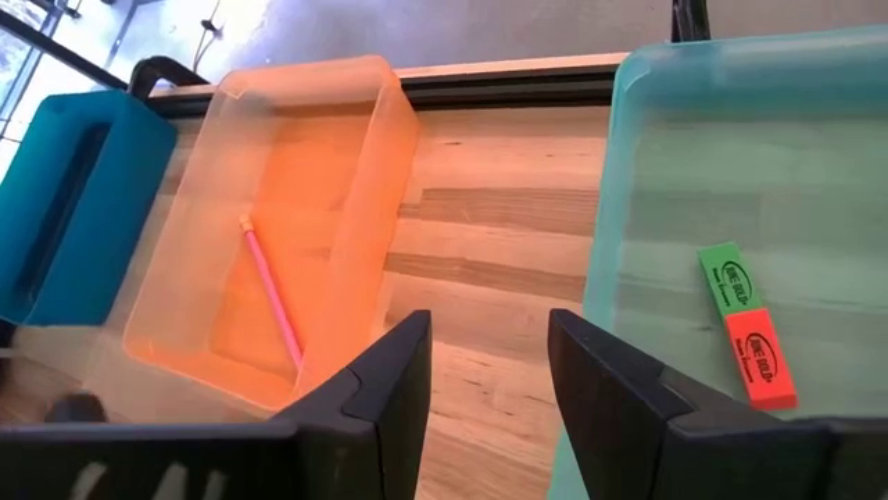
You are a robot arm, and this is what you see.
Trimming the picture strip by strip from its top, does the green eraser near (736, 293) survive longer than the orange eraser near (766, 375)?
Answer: no
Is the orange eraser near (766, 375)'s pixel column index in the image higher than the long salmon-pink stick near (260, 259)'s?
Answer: yes
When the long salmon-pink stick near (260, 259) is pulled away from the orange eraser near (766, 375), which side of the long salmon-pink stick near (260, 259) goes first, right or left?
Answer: left
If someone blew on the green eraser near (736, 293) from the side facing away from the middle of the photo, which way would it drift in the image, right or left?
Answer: left
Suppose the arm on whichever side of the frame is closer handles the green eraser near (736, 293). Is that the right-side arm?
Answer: yes
